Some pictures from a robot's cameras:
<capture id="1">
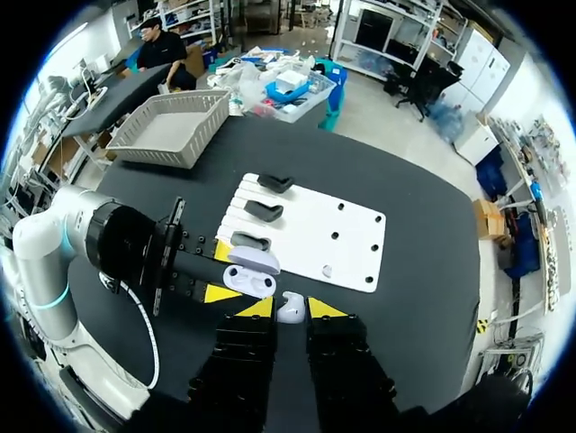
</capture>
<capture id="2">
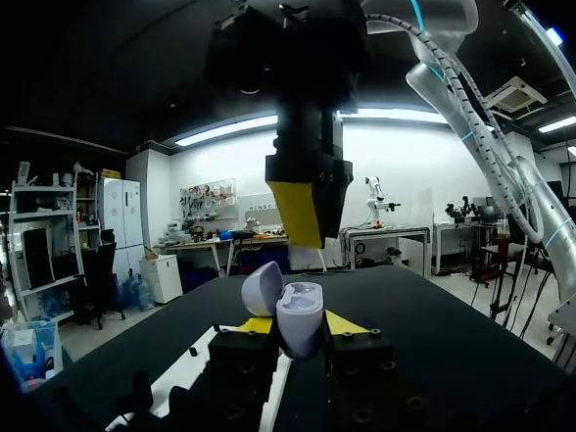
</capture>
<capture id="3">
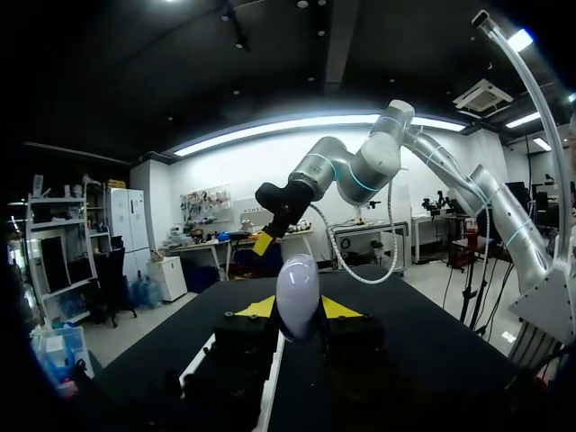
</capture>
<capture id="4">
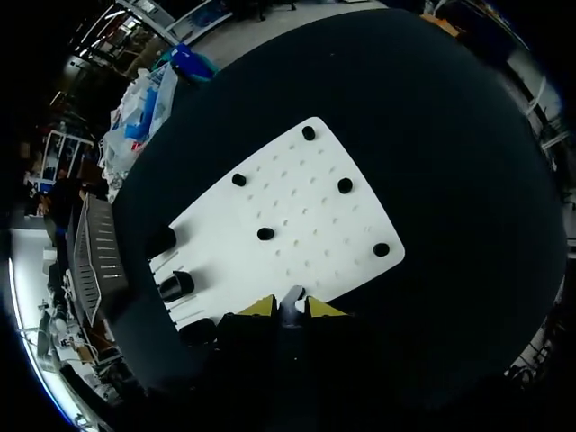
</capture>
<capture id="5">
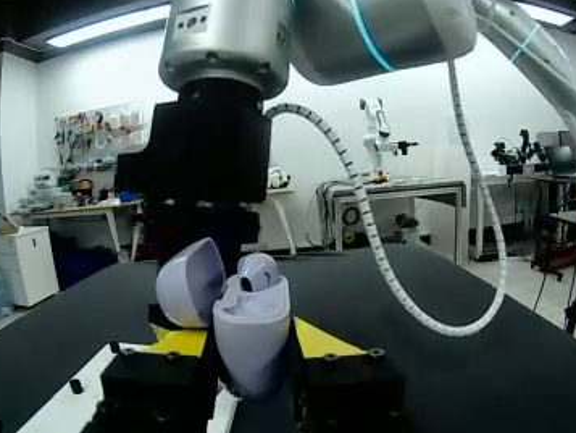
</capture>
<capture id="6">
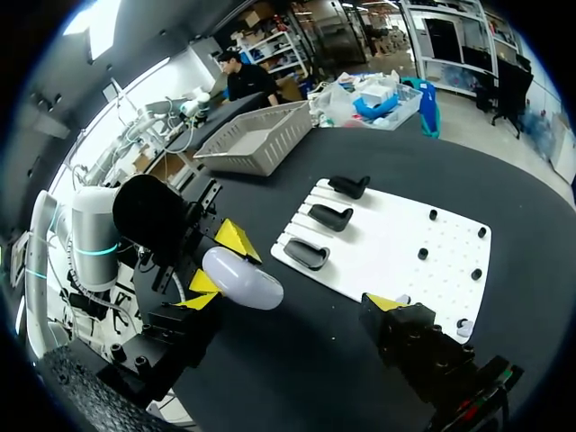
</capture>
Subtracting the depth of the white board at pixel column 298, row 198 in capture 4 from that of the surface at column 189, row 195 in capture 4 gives 46 mm.
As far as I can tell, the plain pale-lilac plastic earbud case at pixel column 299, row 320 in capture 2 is 91 mm from the camera.
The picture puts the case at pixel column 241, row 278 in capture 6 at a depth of 96 mm.
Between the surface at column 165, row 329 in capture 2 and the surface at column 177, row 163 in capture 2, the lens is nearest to the surface at column 165, row 329 in capture 2.
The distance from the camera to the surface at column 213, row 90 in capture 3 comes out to 2313 mm.
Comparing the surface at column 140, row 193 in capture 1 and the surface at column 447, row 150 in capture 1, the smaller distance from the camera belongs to the surface at column 140, row 193 in capture 1.
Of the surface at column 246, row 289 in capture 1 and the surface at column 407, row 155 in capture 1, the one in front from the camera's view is the surface at column 246, row 289 in capture 1.
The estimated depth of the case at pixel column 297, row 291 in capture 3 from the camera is 95 mm.
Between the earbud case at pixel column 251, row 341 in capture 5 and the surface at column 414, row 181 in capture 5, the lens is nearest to the earbud case at pixel column 251, row 341 in capture 5.
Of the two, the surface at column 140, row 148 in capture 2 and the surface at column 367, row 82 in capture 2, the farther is the surface at column 140, row 148 in capture 2.
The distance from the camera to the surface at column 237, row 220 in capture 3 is 3172 mm.
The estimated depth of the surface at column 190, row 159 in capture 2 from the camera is 3528 mm.
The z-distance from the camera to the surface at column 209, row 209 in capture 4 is 194 mm.
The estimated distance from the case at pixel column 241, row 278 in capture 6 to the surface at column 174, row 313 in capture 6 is 41 mm.
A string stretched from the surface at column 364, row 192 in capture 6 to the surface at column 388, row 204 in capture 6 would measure 44 mm.
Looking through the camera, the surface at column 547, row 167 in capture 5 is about 2380 mm away.
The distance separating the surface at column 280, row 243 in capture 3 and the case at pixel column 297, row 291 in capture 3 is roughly 3023 mm.
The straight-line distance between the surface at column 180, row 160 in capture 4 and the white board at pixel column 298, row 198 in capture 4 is 186 mm.
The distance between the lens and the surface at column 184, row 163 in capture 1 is 349 mm.
